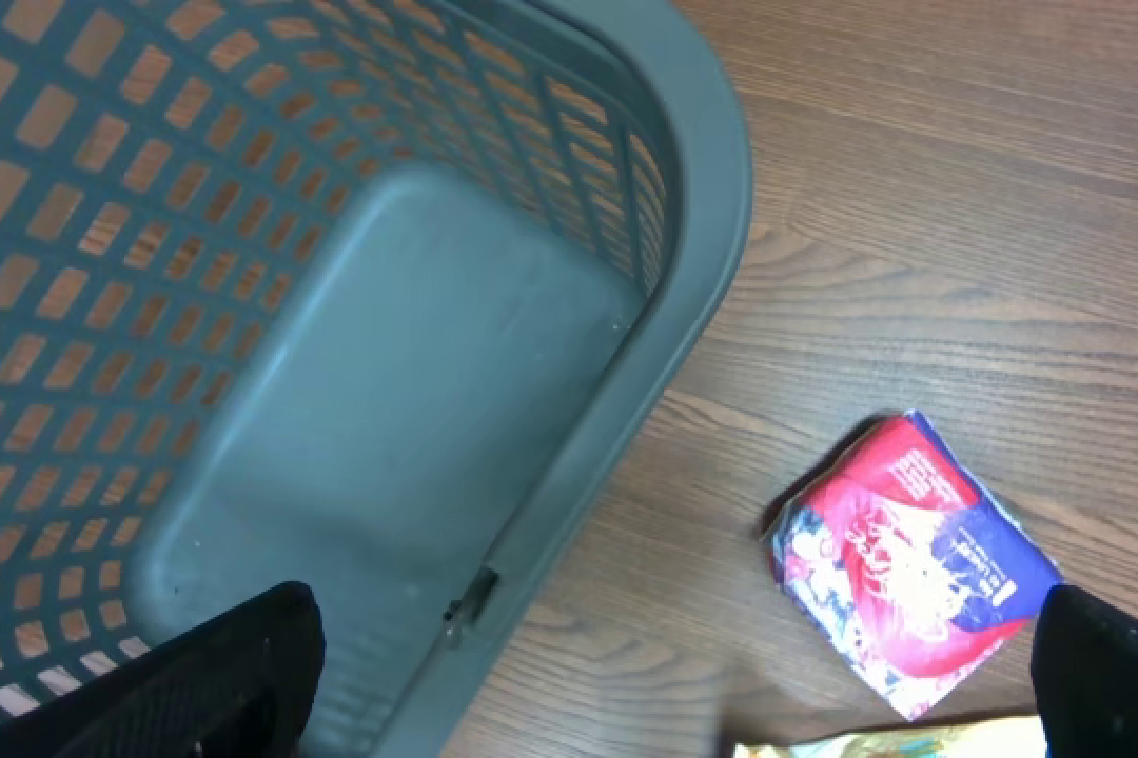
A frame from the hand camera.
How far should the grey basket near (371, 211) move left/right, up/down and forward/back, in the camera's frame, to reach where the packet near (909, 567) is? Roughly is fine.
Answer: Right 33 cm; down 22 cm; back 8 cm.
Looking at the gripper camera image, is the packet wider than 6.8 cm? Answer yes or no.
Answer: Yes.
